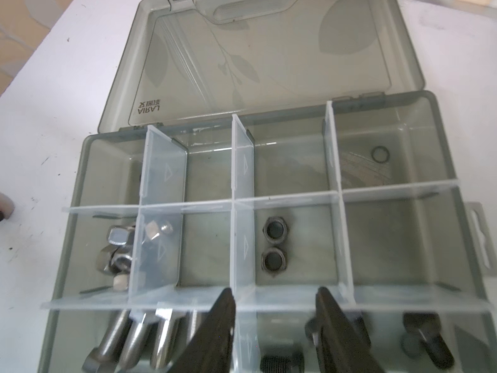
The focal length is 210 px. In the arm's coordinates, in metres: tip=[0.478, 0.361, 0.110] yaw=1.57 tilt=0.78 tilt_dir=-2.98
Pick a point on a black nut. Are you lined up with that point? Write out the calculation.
Black nut: pixel (275, 230)
Where the gripper would land if lowered vertically: (290, 278)
Gap right in the picture ≈ -0.012 m
Gap up in the picture ≈ 0.036 m
Picture right, in the arm's axes = (cos(yaw), sin(yaw)) = (cos(1.57), sin(1.57)) = (0.001, 1.000)
Picture up, in the arm's axes = (-sin(yaw), cos(yaw)) = (-1.000, 0.001)
Move = gap right * picture right + gap up * picture up = -0.012 * (0.001, 1.000) + 0.036 * (-1.000, 0.001) = (-0.036, -0.012) m
Goal = tip + move = (0.478, 0.361) + (-0.036, -0.012) = (0.442, 0.349) m
Length of the move = sqrt((-0.036)^2 + (-0.012)^2) = 0.038 m
Lined up (within 0.02 m)? 0.038 >= 0.02, so no
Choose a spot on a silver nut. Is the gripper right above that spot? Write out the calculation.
Silver nut: pixel (104, 265)
Where the gripper would land if lowered vertically: (290, 278)
Gap right in the picture ≈ -0.164 m
Gap up in the picture ≈ 0.007 m
Picture right, in the arm's axes = (cos(yaw), sin(yaw)) = (cos(1.57), sin(1.57)) = (0.001, 1.000)
Picture up, in the arm's axes = (-sin(yaw), cos(yaw)) = (-1.000, 0.001)
Move = gap right * picture right + gap up * picture up = -0.164 * (0.001, 1.000) + 0.007 * (-1.000, 0.001) = (-0.007, -0.164) m
Goal = tip + move = (0.478, 0.361) + (-0.007, -0.164) = (0.471, 0.197) m
Length of the move = sqrt((-0.007)^2 + (-0.164)^2) = 0.164 m
Lined up (within 0.02 m)? 0.164 >= 0.02, so no
